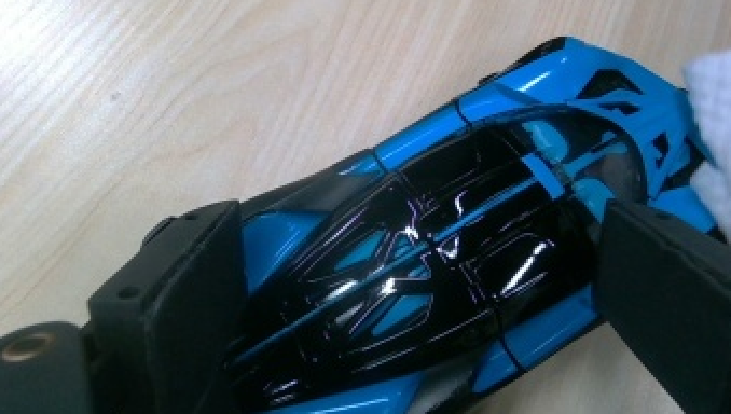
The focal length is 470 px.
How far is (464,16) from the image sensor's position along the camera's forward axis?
0.163 m

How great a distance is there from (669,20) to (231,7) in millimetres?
155

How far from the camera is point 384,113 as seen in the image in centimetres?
15.0

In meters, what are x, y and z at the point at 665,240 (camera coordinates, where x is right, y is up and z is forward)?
(0.047, -0.005, 0.071)

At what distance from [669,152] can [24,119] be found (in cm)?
19.4

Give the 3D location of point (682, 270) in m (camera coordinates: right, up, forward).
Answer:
(0.046, -0.009, 0.067)

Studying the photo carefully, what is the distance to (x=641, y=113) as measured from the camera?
12.1 cm

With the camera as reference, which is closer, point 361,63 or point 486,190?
point 486,190

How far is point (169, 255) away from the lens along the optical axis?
0.233ft

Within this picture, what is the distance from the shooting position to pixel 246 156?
14.6 centimetres

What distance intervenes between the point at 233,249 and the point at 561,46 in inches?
4.02

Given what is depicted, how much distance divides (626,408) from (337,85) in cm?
12.3

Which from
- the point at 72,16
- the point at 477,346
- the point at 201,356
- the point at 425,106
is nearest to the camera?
the point at 201,356

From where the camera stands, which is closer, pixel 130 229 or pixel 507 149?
pixel 507 149

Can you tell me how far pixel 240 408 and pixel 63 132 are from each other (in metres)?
0.116

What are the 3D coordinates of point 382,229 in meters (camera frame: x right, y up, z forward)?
(0.004, -0.005, 0.101)

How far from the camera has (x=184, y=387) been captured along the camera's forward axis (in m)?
0.067

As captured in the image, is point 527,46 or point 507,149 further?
point 527,46

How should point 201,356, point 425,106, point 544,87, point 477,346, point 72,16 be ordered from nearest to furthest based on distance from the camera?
point 201,356, point 477,346, point 544,87, point 425,106, point 72,16

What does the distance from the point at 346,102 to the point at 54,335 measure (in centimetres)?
10.9

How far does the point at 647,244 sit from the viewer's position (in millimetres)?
74

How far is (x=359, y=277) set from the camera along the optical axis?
9.8cm

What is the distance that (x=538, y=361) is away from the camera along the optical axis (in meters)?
0.101
